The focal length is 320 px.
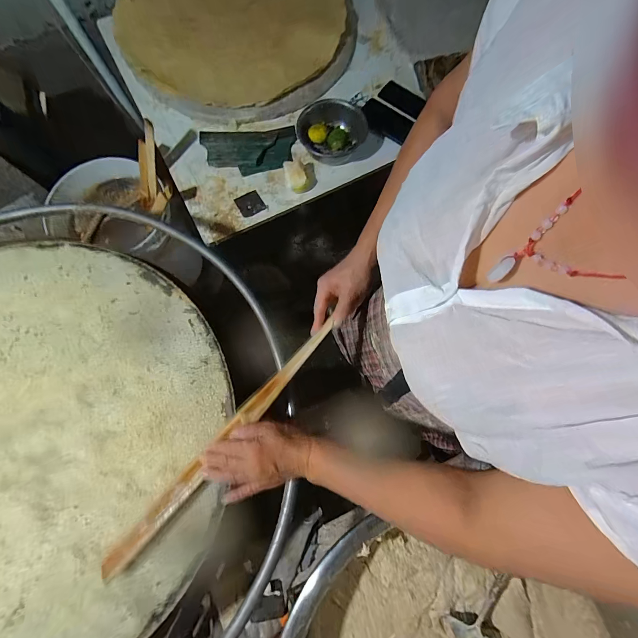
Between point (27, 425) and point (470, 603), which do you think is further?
point (470, 603)

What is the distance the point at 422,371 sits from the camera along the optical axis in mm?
264

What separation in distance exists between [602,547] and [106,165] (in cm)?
106.8

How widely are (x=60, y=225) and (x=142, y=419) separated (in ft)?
1.950

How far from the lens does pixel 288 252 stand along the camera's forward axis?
143.3cm

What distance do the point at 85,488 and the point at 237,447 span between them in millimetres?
234

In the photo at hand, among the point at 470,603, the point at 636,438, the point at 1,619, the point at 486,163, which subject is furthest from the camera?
the point at 470,603

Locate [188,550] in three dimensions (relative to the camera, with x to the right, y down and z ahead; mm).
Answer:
(-181, 320, 441)

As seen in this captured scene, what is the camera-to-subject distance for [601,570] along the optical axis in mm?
197

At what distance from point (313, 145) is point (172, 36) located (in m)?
0.521

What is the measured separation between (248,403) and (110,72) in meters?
1.260

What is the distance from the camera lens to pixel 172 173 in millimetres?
798

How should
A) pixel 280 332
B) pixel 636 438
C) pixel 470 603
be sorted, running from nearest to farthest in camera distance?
pixel 636 438, pixel 470 603, pixel 280 332

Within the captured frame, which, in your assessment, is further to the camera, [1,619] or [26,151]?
[26,151]

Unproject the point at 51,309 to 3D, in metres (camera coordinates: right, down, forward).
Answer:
(-0.433, -0.015, 0.515)

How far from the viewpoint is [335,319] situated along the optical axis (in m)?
0.489

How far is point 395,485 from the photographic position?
339 millimetres

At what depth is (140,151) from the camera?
0.761 metres

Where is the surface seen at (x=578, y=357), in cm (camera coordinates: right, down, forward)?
(14.2, 2.1, 17.5)

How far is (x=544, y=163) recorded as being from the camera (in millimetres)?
188

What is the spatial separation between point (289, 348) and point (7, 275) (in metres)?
0.901

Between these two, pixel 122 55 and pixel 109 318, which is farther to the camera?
pixel 122 55

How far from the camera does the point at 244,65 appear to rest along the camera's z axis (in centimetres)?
86.4
